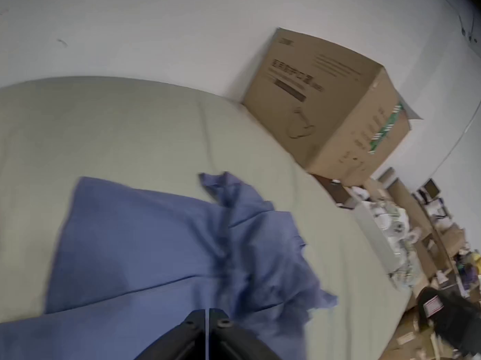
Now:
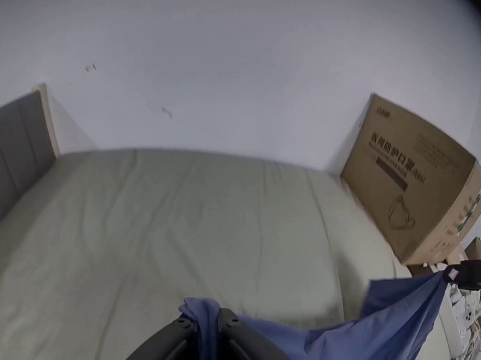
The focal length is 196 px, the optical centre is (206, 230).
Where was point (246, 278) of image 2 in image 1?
[96, 148]
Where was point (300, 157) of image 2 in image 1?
[196, 81]
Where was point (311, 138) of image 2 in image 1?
[207, 63]
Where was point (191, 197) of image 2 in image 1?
[66, 102]
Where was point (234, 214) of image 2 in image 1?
[103, 109]
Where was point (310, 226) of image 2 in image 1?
[187, 121]
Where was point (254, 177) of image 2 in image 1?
[137, 90]
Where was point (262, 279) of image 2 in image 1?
[114, 149]
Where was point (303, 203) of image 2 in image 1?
[185, 108]
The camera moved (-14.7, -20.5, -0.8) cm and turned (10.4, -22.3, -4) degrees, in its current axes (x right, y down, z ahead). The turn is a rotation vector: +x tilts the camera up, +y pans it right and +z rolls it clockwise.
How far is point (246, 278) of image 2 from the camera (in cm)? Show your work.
Same point in image 1: (96, 148)
Lens distortion: too large to triangulate
Estimated depth ≈ 40.6 cm
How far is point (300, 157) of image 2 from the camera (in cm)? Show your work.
Same point in image 1: (196, 81)
Lens distortion: too large to triangulate
Estimated depth ≈ 84.3 cm
